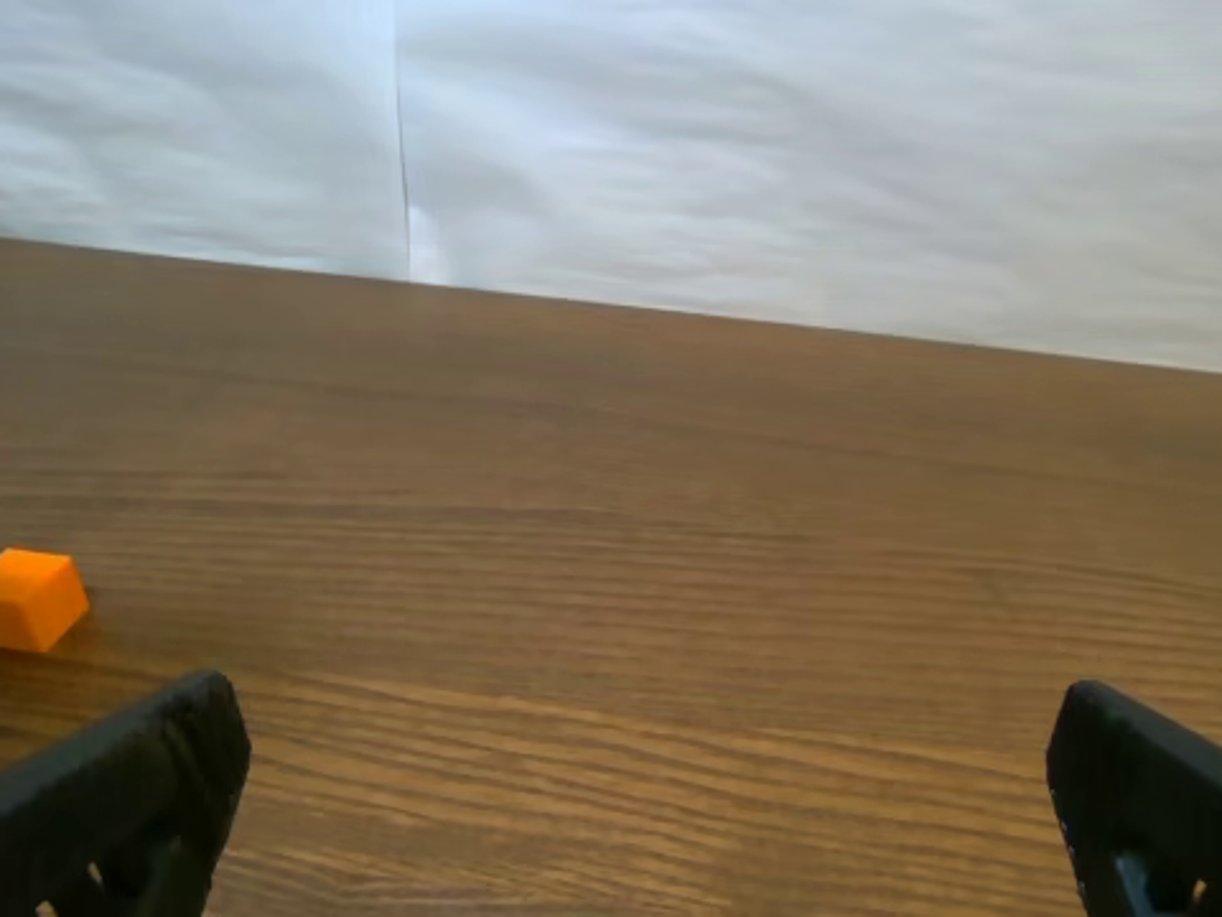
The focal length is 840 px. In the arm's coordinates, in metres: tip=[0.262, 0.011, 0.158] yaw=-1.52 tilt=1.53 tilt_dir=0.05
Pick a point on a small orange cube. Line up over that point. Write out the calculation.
Small orange cube: at (24, 602)
Going straight down, the gripper lands: below the picture
Offset right in the picture ≈ -0.221 m
Offset up in the picture ≈ 0.160 m
Picture right, in the arm's axes = (cos(yaw), sin(yaw)) = (cos(-1.52), sin(-1.52)) = (0.051, -0.999)
Picture up, in the arm's axes = (-sin(yaw), cos(yaw)) = (0.999, 0.051)
Move = offset right × picture right + offset up × picture up = -0.221 × (0.051, -0.999) + 0.160 × (0.999, 0.051) = (0.149, 0.229) m
Target = tip + move = (0.262, 0.011) + (0.149, 0.229) = (0.411, 0.240) m
Length of the move = √(0.149² + 0.229²) = 0.273 m
Lined up to begin with (within 0.02 m)? 0.273 ≥ 0.02, so no
